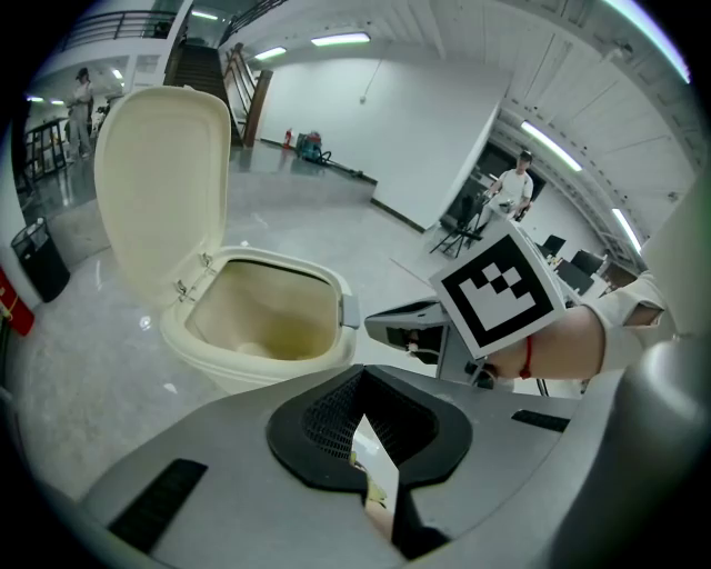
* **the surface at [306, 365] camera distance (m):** 0.18
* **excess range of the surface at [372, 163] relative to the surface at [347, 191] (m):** 0.40
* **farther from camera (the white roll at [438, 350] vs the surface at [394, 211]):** Not found
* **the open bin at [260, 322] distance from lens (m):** 0.41
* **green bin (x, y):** Not found
